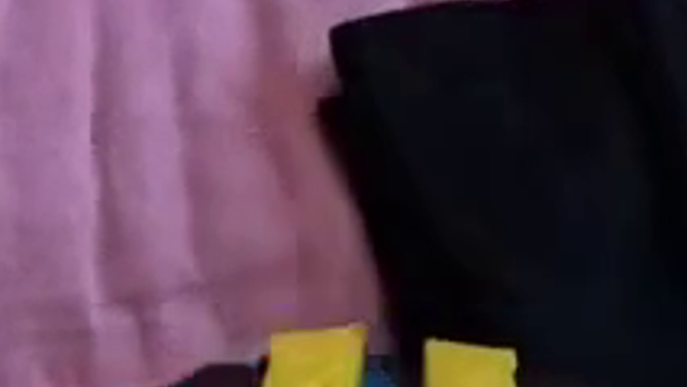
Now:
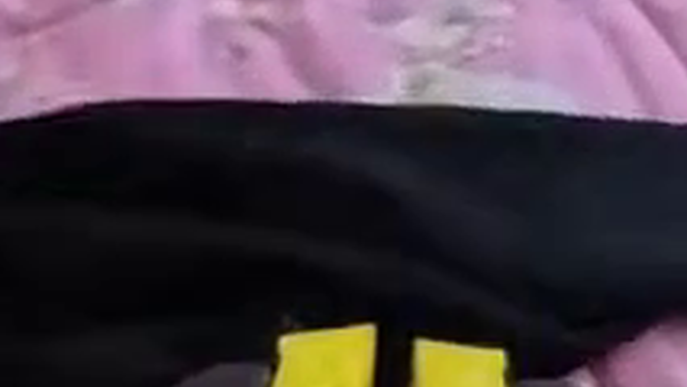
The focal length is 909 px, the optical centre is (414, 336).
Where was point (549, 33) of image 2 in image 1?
out of view
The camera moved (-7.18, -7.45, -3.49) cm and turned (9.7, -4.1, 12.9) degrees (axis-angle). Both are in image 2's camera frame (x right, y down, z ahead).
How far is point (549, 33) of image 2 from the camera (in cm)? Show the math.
Match in image 1: out of view, so can't triangulate
Depth: about 50.1 cm
